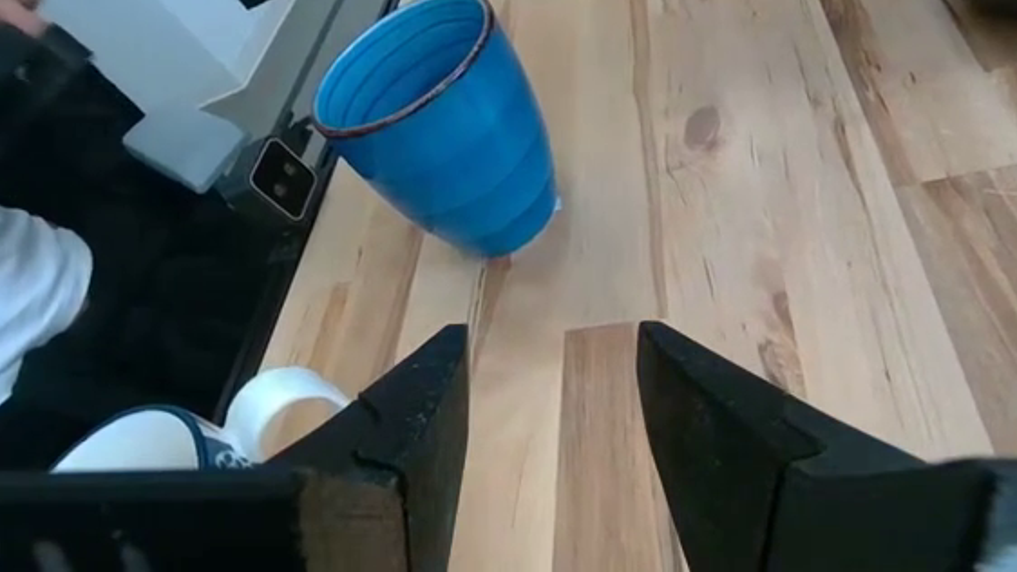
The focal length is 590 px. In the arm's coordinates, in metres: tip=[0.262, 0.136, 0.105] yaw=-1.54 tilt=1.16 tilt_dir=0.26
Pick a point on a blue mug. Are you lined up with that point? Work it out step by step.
Blue mug: pixel (438, 120)
Going straight down, the gripper lands at: (698, 531)
Offset right in the image ≈ -0.047 m
Offset up in the image ≈ 0.125 m
Image right, in the arm's axes = (cos(yaw), sin(yaw)) = (cos(-1.54), sin(-1.54)) = (0.031, -1.000)
Image up, in the arm's axes = (-sin(yaw), cos(yaw)) = (1.000, 0.031)
Move = offset right × image right + offset up × image up = -0.047 × (0.031, -1.000) + 0.125 × (1.000, 0.031) = (0.124, 0.051) m
Target = tip + move = (0.262, 0.136) + (0.124, 0.051) = (0.386, 0.187) m
Length of the move = √(0.124² + 0.051²) = 0.134 m
Lined up (within 0.02 m)? 0.134 ≥ 0.02, so no
